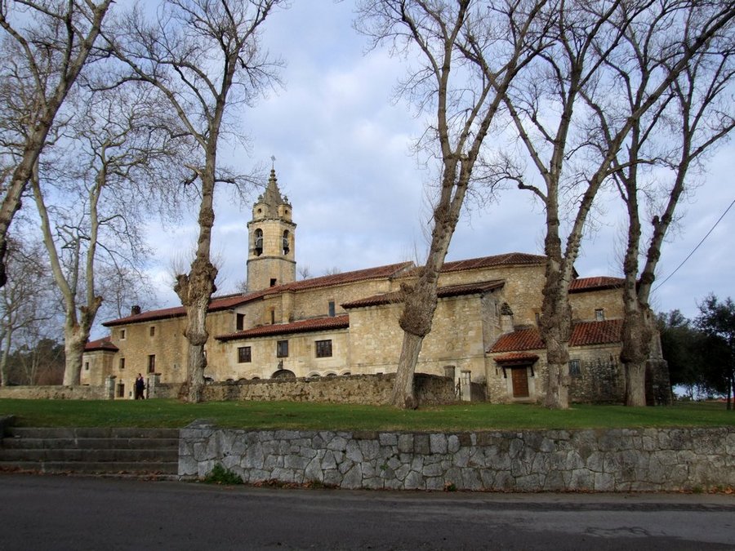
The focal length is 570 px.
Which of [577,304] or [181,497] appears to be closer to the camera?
[181,497]

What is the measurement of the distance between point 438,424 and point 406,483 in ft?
5.19

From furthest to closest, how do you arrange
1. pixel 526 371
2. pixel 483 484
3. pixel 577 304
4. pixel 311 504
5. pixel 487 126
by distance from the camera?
pixel 577 304 > pixel 526 371 > pixel 487 126 > pixel 483 484 > pixel 311 504

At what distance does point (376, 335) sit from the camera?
3553 centimetres

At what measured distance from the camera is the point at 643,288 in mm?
21953

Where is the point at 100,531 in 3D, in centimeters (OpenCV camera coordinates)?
(-289, 277, 617)

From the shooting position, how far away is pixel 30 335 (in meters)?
42.1

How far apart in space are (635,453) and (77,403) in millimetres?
14703

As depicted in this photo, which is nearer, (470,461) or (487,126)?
(470,461)

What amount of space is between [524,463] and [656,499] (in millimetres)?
2093

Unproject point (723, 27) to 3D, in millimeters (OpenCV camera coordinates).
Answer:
(11829, -8257, 18953)

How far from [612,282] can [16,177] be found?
3328 cm

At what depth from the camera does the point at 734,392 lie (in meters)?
37.3

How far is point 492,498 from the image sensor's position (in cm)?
893

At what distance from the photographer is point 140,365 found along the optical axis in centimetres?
4731

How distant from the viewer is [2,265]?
13.1 m

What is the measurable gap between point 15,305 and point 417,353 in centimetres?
3003

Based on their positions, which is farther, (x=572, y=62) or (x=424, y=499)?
(x=572, y=62)

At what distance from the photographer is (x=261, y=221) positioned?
5334 centimetres

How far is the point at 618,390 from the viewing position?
1139 inches

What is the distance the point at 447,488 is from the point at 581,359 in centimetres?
2290

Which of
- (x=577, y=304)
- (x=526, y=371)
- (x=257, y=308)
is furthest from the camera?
(x=257, y=308)

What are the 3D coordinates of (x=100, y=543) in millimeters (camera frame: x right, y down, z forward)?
(-2683, 2696, 5734)
